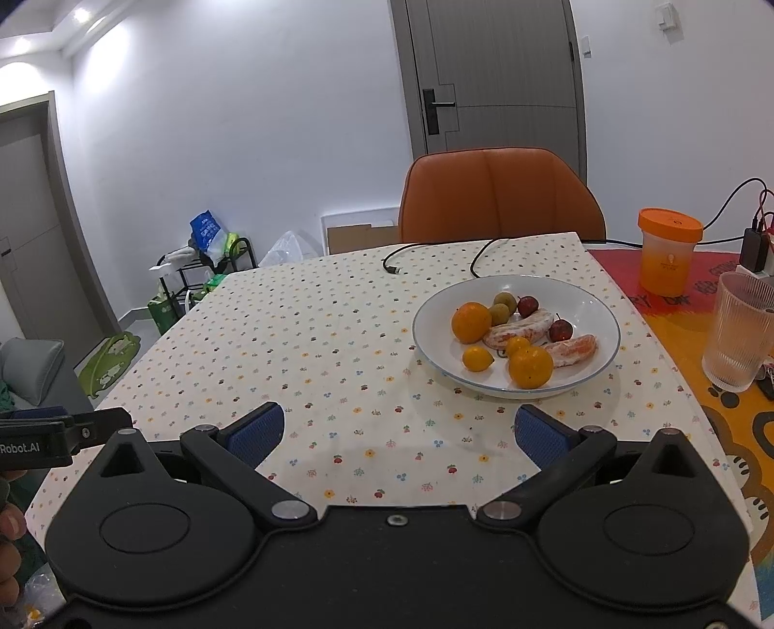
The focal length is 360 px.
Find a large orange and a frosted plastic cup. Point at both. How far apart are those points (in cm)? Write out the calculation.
Large orange: at (471, 321), depth ≈ 36.0 cm
Frosted plastic cup: at (670, 234), depth ≈ 36.0 cm
Difference across the image ≈ 29.8 cm
Depth difference = 36.0 - 36.0 = 0.0 cm
Total distance = √(difference across the image² + depth difference²) = √(29.8² + 0.0²) = 29.8 cm
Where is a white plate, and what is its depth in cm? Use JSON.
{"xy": [579, 307], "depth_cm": 36.6}
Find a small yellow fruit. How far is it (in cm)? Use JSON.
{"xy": [477, 359], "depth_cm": 32.8}
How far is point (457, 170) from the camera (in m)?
0.734
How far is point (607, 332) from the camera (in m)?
0.314
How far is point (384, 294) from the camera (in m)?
0.510
